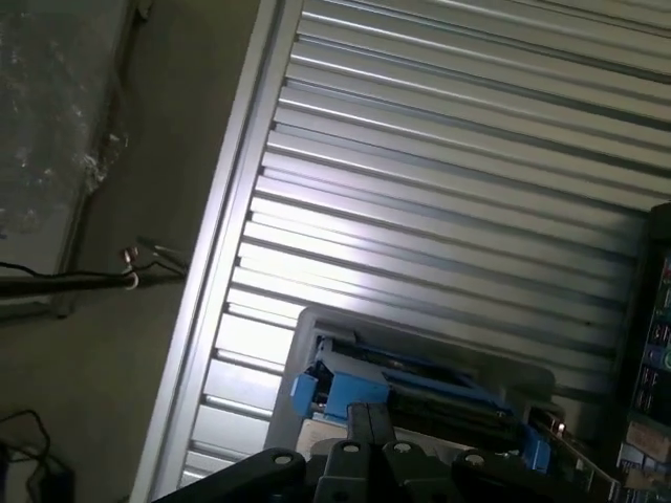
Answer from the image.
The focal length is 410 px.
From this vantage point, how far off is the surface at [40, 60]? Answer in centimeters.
106.9 cm

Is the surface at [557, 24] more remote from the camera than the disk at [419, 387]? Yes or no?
Yes

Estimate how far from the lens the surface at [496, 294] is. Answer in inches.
13.4 in

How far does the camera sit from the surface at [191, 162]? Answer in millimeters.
1188 mm

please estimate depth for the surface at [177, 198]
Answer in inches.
46.6 in

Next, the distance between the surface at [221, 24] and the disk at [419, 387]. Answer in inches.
51.8 in

